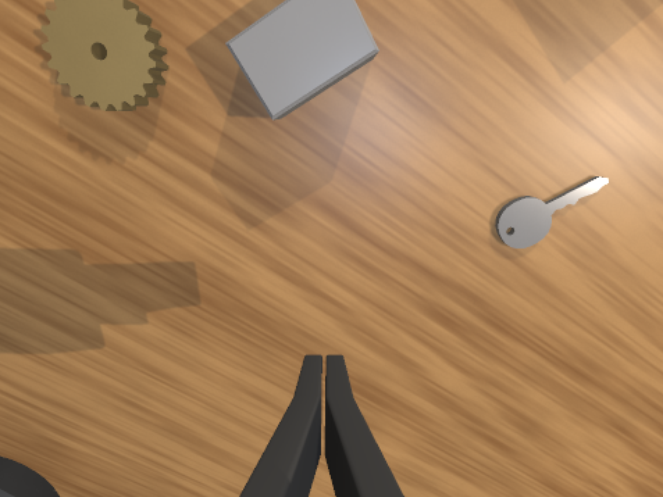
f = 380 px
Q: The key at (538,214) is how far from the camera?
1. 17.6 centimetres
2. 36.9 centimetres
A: 1
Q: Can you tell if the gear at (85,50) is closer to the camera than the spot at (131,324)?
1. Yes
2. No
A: 1
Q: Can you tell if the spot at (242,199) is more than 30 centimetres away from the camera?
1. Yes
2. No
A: 2
